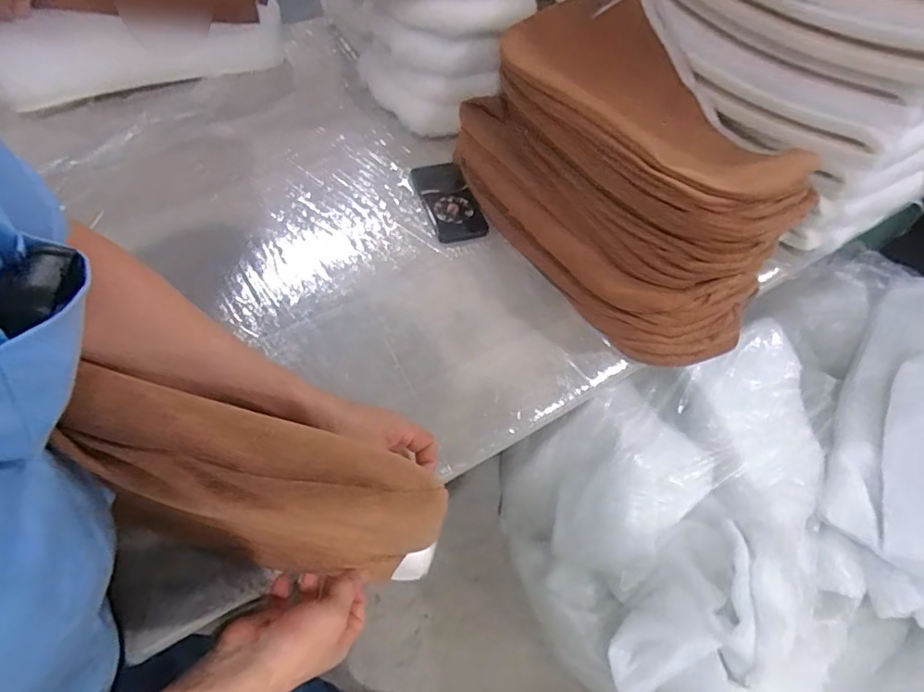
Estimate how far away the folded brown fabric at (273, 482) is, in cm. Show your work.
Opposite edges: (54, 430), (437, 540)
Physical size ≈ 32.7 cm
Size in the image = sqrt((437 - 54)^2 + (540 - 430)^2) = 398 px
Focal length ≈ 540 px
Distance from the camera = focal length * physical size / size in the image = 540 * 32.7 / 398 = 44.4 cm
